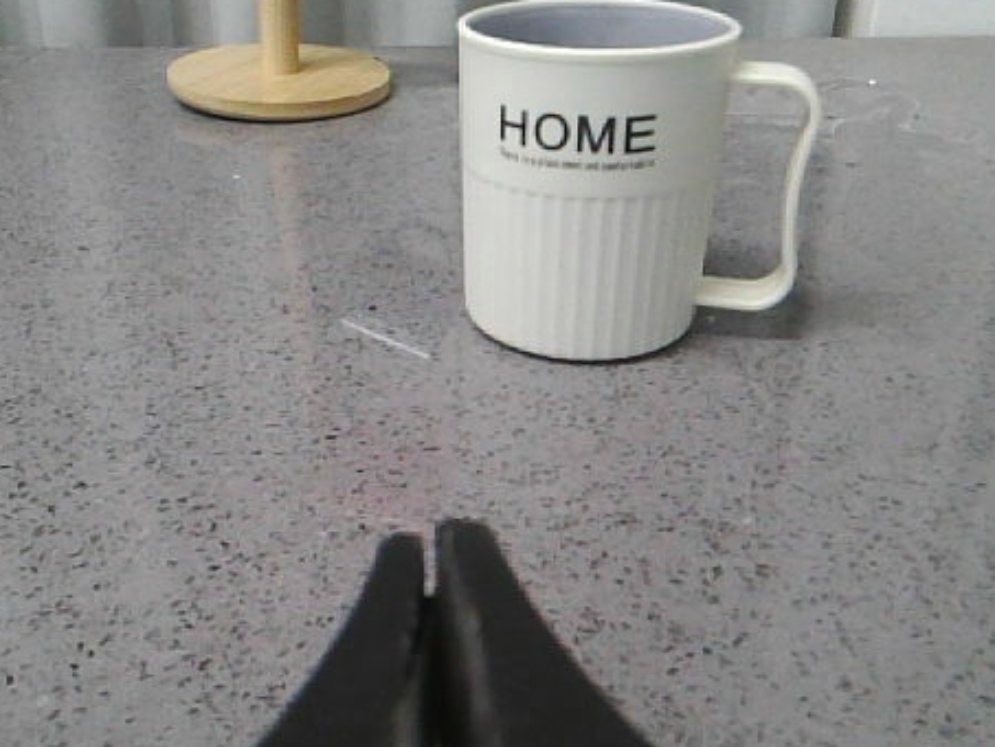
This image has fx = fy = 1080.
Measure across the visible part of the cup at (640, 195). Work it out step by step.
Physical size ~ 11.6 cm
Edges: (637, 0), (644, 353)
Size in the image = sqrt((644 - 637)**2 + (353 - 0)**2) = 353 px
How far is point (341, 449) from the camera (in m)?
0.290
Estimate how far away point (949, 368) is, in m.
0.331
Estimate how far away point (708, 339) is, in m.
0.348
